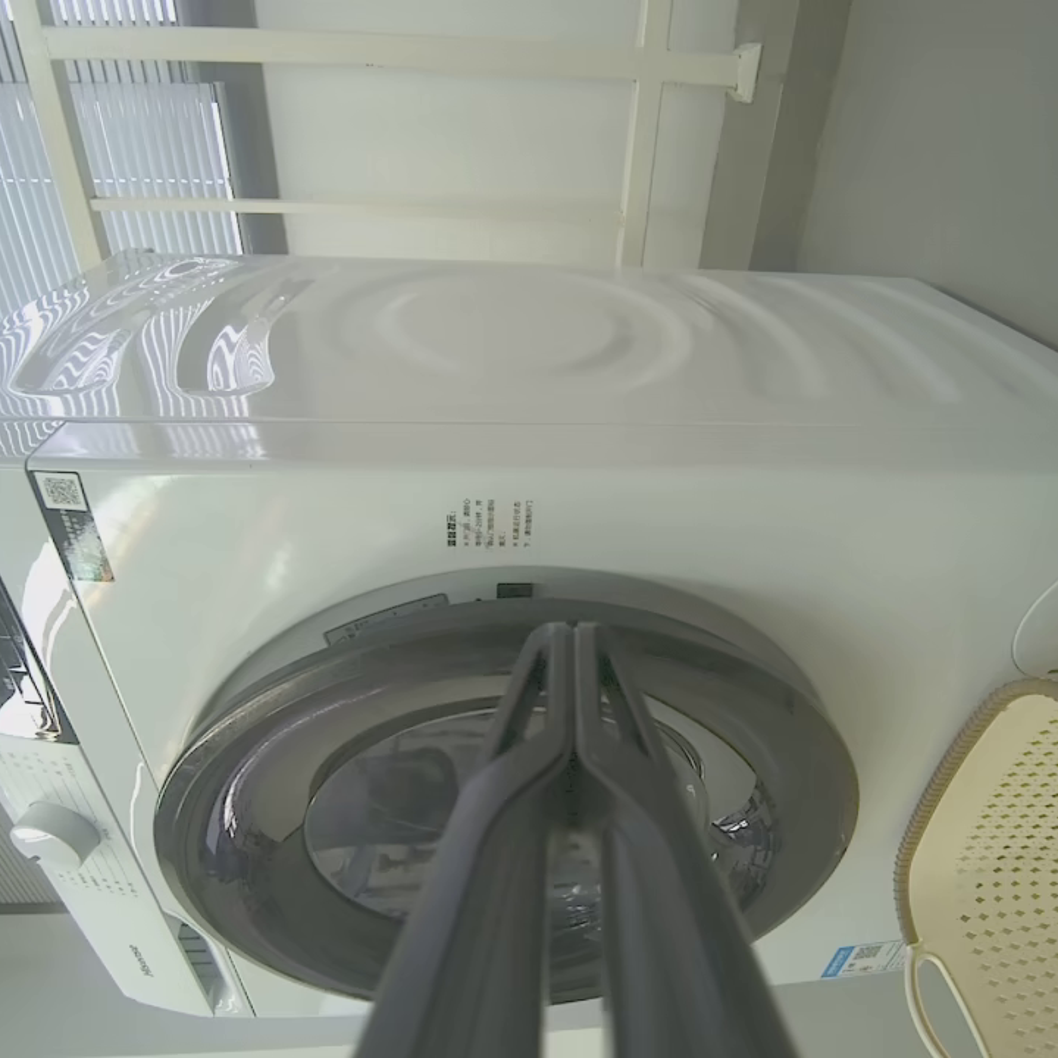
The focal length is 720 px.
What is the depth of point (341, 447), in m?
0.362
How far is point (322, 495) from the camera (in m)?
0.354
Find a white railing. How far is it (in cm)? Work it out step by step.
Position in the image: (485, 56)
Edge pixels: (41, 133), (657, 133)
Span in pixels = 657 - 41 = 616 px
Physical span ~ 79.7 cm
Depth = focal length * physical span / span in pixels = 720 * 79.7 / 616 = 93.2 cm
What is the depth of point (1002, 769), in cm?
49.0
